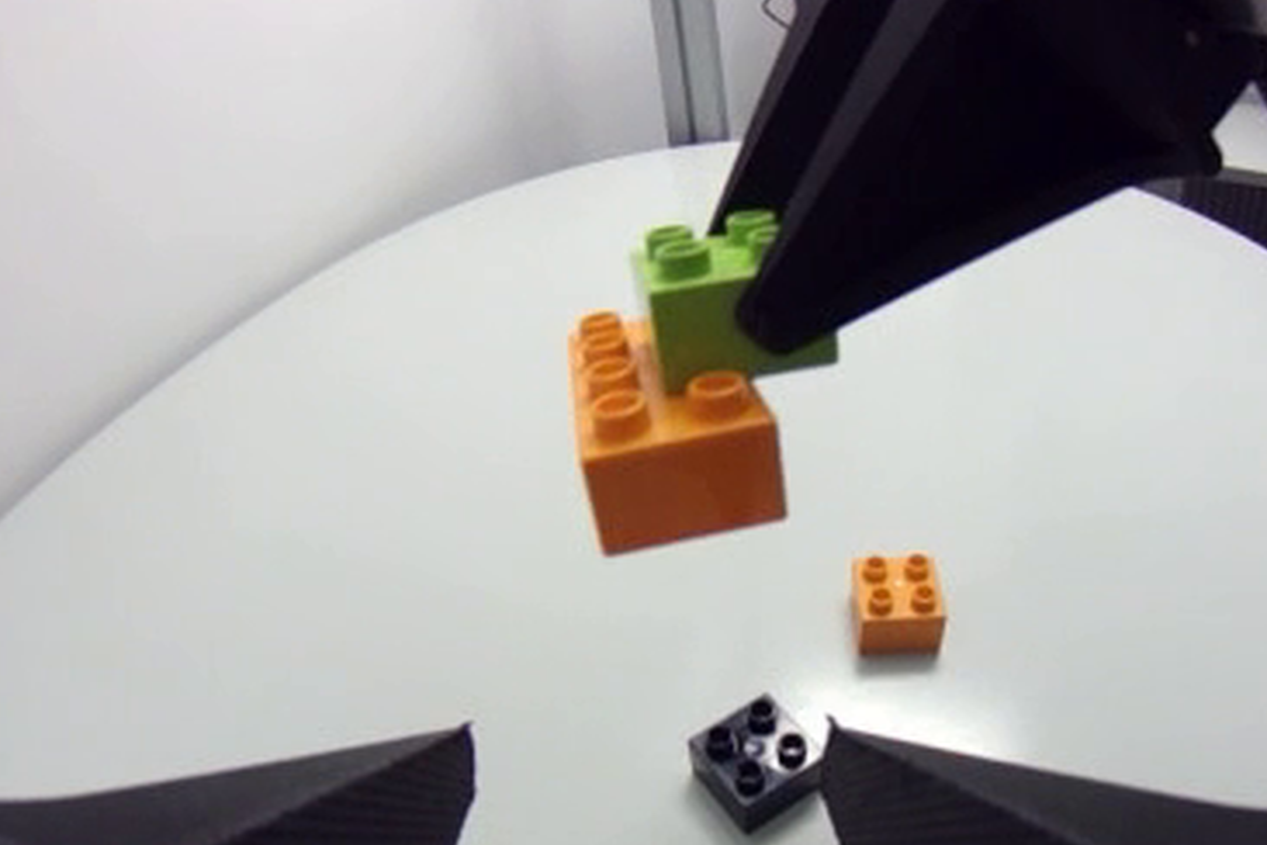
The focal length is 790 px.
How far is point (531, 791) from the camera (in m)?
0.257
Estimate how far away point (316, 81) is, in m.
0.627
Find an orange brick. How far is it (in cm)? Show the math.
Position in the image: (683, 472)
Endpoints: (575, 439), (758, 401)
Size in the image = sqrt((758 - 575)**2 + (439 - 401)**2) = 187 px
Actual size ~ 3.0 cm
Depth = focal length * actual size / size in the image = 790 * 3.0 / 187 = 12.7 cm
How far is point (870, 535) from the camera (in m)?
0.324
